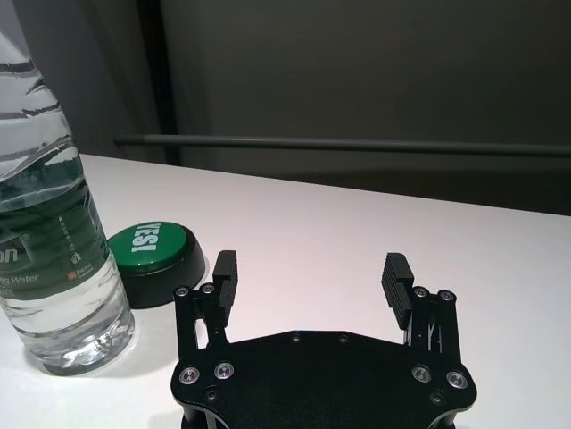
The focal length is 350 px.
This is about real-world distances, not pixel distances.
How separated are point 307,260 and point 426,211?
172 mm

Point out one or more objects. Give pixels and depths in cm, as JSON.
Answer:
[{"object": "low dark button", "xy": [149, 254], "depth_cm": 28.3}]

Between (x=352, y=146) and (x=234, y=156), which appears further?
(x=234, y=156)

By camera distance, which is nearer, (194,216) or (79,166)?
(79,166)

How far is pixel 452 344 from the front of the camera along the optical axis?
0.124 metres

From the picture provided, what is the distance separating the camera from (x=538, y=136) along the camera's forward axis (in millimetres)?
708

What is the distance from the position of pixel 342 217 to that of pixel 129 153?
63.8cm

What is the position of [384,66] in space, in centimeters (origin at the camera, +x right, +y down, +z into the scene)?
(19.8, -30.8, 71.2)

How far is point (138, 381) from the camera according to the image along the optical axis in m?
0.226

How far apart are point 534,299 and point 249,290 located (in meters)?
0.236

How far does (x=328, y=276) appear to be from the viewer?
31.4 centimetres

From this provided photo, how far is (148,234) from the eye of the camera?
305 millimetres

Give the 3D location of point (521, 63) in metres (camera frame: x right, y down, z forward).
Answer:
(0.435, -0.288, 0.647)

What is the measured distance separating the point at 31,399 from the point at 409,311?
23.3 cm

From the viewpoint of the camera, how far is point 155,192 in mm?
455

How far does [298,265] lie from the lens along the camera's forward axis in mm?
328

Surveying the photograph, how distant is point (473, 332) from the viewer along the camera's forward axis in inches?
10.19

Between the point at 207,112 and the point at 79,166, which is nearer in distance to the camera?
the point at 79,166
